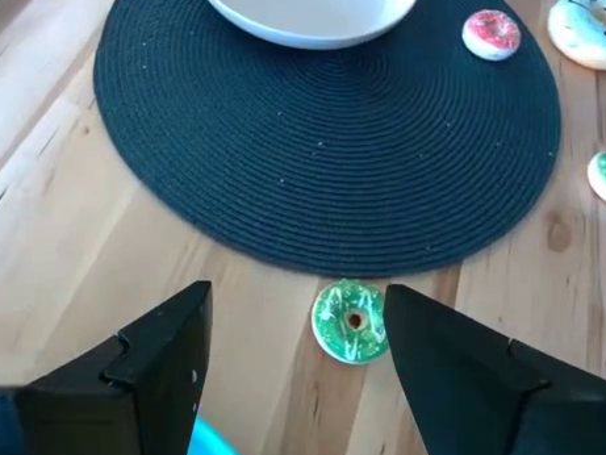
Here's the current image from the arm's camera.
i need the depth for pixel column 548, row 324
Roughly 28.9 cm.

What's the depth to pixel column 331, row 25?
Roughly 36.0 cm.

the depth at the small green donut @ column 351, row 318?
Roughly 25.2 cm.

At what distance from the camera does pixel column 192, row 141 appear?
Roughly 29.7 cm.

